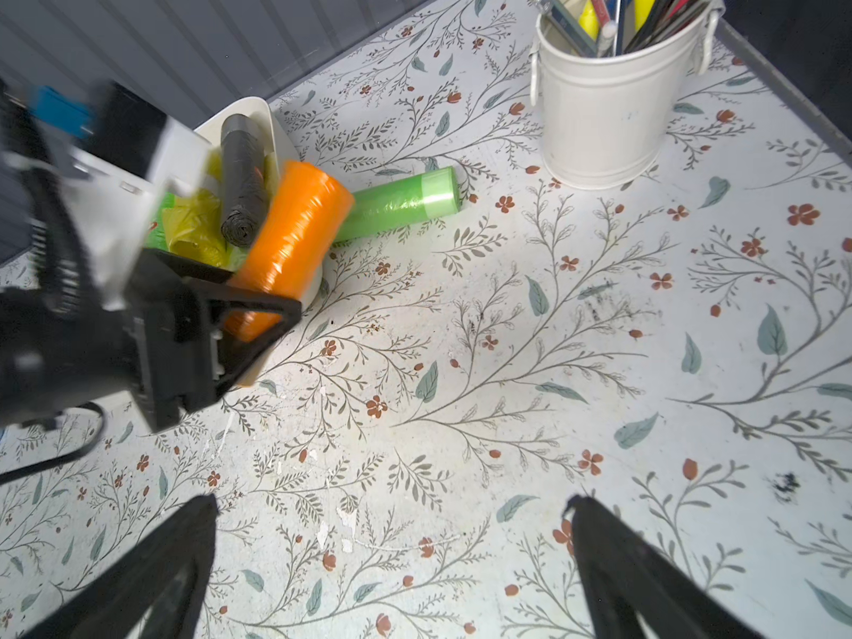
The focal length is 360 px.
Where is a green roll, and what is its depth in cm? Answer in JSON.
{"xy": [399, 201], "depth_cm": 33.4}
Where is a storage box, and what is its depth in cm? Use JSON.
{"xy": [282, 138], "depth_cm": 39.4}
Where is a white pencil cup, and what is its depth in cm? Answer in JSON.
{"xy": [603, 110], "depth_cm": 23.8}
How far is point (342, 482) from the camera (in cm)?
30.1
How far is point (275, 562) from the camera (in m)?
0.299
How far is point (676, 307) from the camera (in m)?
0.255
